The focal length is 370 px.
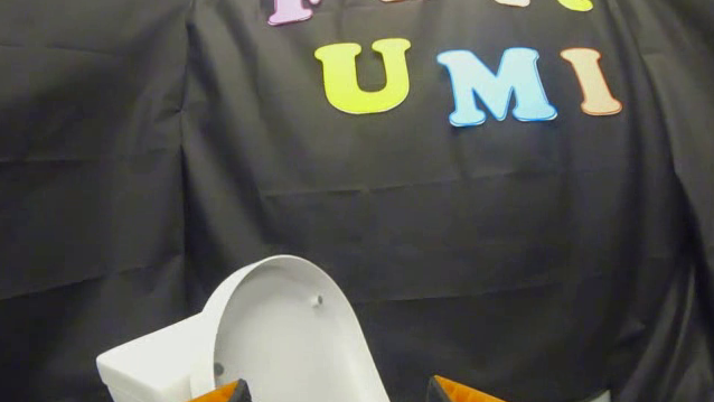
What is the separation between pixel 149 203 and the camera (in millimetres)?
994

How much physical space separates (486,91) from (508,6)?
20.24 inches

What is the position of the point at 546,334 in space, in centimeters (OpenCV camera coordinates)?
(65.3, 50.2, 105.3)

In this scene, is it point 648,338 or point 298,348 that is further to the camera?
point 648,338

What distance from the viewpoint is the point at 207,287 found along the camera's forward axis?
3.534 ft

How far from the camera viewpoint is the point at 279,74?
1201 millimetres

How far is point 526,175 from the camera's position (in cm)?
113.0

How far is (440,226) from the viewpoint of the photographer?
3.717ft

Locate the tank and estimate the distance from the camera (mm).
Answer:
[152, 374], 249 mm

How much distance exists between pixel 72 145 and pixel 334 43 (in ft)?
3.231

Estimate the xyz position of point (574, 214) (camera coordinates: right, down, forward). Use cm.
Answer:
(73.8, 3.6, 109.1)

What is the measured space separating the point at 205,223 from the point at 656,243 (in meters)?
1.552

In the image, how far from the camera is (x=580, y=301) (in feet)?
3.464

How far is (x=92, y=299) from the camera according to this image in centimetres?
78.4

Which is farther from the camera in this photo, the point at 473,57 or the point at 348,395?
the point at 473,57

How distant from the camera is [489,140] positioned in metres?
1.163

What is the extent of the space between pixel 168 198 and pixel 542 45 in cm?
149.6

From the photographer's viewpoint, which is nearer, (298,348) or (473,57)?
(298,348)
